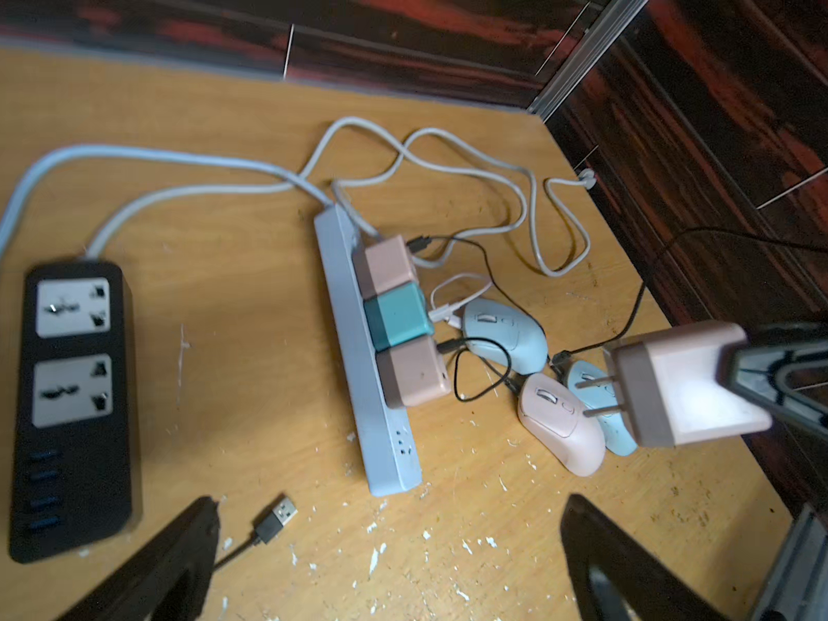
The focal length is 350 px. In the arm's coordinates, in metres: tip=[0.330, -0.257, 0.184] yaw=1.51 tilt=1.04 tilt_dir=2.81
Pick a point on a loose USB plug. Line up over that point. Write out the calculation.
Loose USB plug: at (277, 515)
Going straight down, the gripper lands at: (276, 517)
Gap right in the image ≈ 0.001 m
Gap up in the image ≈ 0.001 m
Image right, in the arm's axes = (cos(yaw), sin(yaw)) = (cos(1.51), sin(1.51)) = (0.061, 0.998)
Image up, in the arm's axes = (-sin(yaw), cos(yaw)) = (-0.998, 0.061)
Move = gap right × image right + gap up × image up = 0.001 × (0.061, 0.998) + 0.001 × (-0.998, 0.061) = (-0.001, 0.001) m
New position = tip + move = (0.330, -0.257) + (-0.001, 0.001) = (0.329, -0.256) m
Length of the move = √((-0.001)² + 0.001²) = 0.001 m
Already lined up (within 0.02 m)? 0.001 < 0.02, so yes
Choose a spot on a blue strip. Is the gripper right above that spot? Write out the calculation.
Blue strip: at (388, 457)
Going straight down, the gripper lands at: (276, 517)
Gap right in the image ≈ 0.063 m
Gap up in the image ≈ 0.034 m
Image right, in the arm's axes = (cos(yaw), sin(yaw)) = (cos(1.51), sin(1.51)) = (0.061, 0.998)
Image up, in the arm's axes = (-sin(yaw), cos(yaw)) = (-0.998, 0.061)
Move = gap right × image right + gap up × image up = 0.063 × (0.061, 0.998) + 0.034 × (-0.998, 0.061) = (-0.030, 0.065) m
New position = tip + move = (0.330, -0.257) + (-0.030, 0.065) = (0.300, -0.192) m
Length of the move = √((-0.030)² + 0.065²) = 0.072 m
Lined up (within 0.02 m)? 0.072 ≥ 0.02, so no
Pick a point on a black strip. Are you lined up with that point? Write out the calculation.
Black strip: at (74, 404)
Going straight down, the gripper lands at: (276, 517)
Gap right in the image ≈ -0.121 m
Gap up in the image ≈ 0.051 m
Image right, in the arm's axes = (cos(yaw), sin(yaw)) = (cos(1.51), sin(1.51)) = (0.061, 0.998)
Image up, in the arm's axes = (-sin(yaw), cos(yaw)) = (-0.998, 0.061)
Move = gap right × image right + gap up × image up = -0.121 × (0.061, 0.998) + 0.051 × (-0.998, 0.061) = (-0.058, -0.118) m
New position = tip + move = (0.330, -0.257) + (-0.058, -0.118) = (0.272, -0.375) m
Length of the move = √((-0.058)² + (-0.118)²) = 0.131 m
Lined up (within 0.02 m)? 0.131 ≥ 0.02, so no
